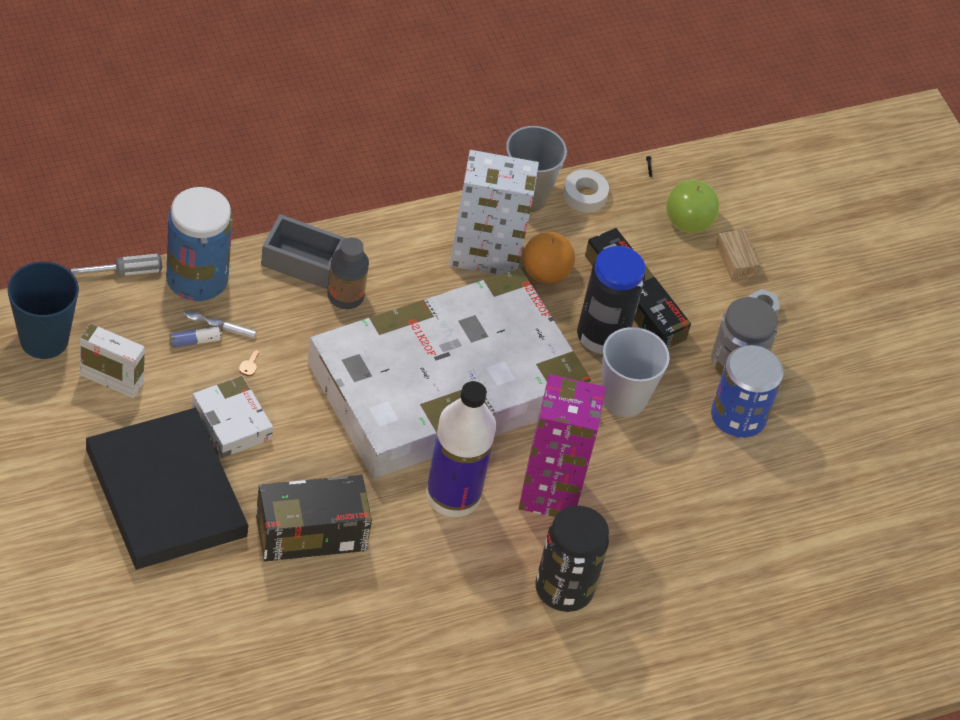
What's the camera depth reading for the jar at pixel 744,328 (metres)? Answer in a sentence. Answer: The range from the camera to the jar at pixel 744,328 is 3.36 m.
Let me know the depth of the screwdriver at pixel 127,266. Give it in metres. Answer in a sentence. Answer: The distance from the camera to the screwdriver at pixel 127,266 is 3.40 m.
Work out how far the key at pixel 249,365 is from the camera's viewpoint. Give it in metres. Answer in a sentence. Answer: In camera coordinates, the key at pixel 249,365 has a depth of 3.35 m.
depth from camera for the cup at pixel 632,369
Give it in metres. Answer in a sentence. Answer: The distance between the camera and the cup at pixel 632,369 comes out to 3.39 m.
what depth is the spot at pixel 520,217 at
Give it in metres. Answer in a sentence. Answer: The photo places the spot at pixel 520,217 at a depth of 3.39 m.
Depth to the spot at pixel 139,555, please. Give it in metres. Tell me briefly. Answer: The spot at pixel 139,555 sits 3.13 m from the camera.
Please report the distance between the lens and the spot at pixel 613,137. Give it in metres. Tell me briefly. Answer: The spot at pixel 613,137 sits 4.64 m from the camera.
